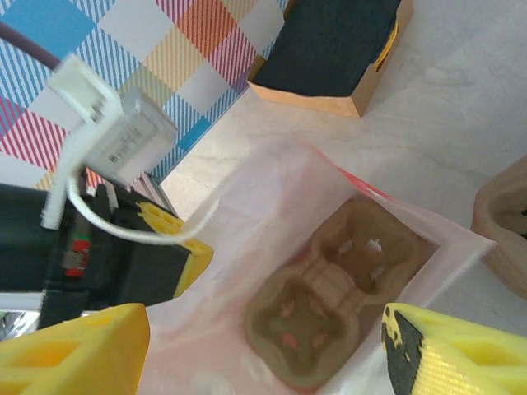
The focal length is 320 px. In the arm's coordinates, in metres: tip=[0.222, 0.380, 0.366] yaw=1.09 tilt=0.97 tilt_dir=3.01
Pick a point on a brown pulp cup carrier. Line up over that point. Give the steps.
Brown pulp cup carrier: at (500, 205)
Spot straight below the gripper: (396, 339)
Error right in the image: about 0.111 m
Error up in the image: about 0.099 m
Image right, in the arm's axes = (cos(yaw), sin(yaw)) = (cos(1.09), sin(1.09)) = (0.462, 0.887)
Image up, in the arm's axes = (-sin(yaw), cos(yaw)) = (-0.887, 0.462)
Move = error right * image right + error up * image up = 0.111 * (0.462, 0.887) + 0.099 * (-0.887, 0.462) = (-0.037, 0.144) m
New position = tip + move = (0.222, 0.380) + (-0.037, 0.144) = (0.185, 0.524) m
Length of the move = sqrt((-0.037)^2 + 0.144^2) = 0.149 m
Lined up before moving (within 0.02 m)? 0.149 >= 0.02, so no
